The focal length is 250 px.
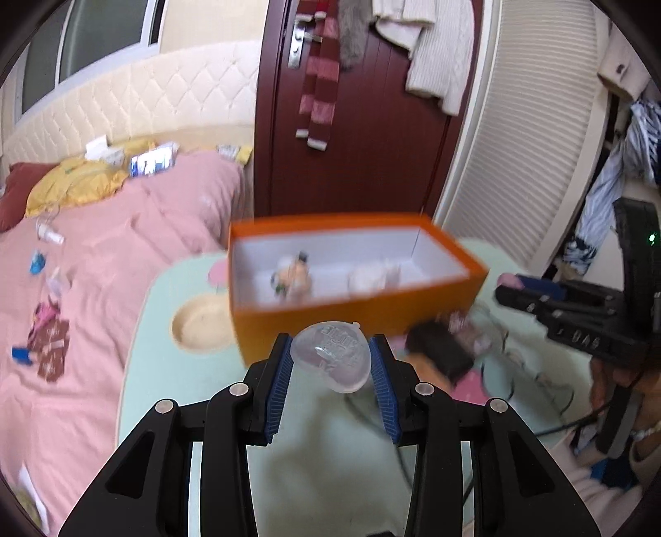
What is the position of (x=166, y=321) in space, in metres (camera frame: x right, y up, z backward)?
(-0.160, -0.045, -0.212)

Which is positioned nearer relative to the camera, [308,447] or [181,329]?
[308,447]

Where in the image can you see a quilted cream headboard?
(136, 108)

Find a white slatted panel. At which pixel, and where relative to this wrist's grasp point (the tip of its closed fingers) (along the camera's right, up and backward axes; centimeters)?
(525, 157), offset (62.7, 41.5, -43.0)

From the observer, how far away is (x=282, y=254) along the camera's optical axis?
27.9cm

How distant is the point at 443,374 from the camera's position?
6.83 inches

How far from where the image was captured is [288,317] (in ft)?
0.541

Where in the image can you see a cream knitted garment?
(437, 54)

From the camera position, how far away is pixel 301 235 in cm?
27.2

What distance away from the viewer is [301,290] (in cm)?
25.3

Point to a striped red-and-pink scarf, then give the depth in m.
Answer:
(315,86), 0.636 m

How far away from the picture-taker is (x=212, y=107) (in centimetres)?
68.6

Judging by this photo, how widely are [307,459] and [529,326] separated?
31.2 centimetres

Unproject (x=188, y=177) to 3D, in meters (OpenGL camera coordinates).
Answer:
(-0.381, 0.272, -0.581)

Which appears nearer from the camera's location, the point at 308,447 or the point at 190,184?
the point at 308,447

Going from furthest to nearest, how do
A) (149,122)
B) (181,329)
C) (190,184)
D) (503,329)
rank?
(149,122) → (190,184) → (503,329) → (181,329)

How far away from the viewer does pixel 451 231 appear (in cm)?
100.6

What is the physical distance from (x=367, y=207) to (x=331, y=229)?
0.818 metres

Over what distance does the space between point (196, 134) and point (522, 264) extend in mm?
1194

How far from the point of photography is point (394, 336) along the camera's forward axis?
8.78 inches

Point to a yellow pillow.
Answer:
[74, 186]

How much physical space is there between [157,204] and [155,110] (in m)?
0.556
